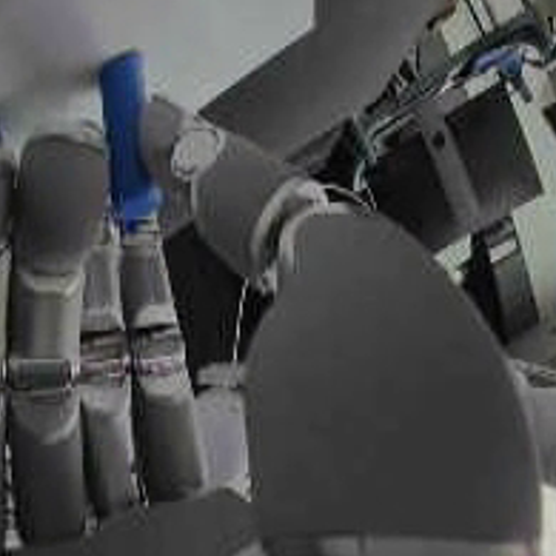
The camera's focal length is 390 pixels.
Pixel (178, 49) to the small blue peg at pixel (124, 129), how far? 5.2 cm
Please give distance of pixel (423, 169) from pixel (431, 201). 7.6 cm
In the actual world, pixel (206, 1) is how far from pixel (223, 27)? 2.4 cm
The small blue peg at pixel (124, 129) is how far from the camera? 10.7 cm
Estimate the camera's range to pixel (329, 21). 21.5 cm
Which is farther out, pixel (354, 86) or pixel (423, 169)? pixel (423, 169)
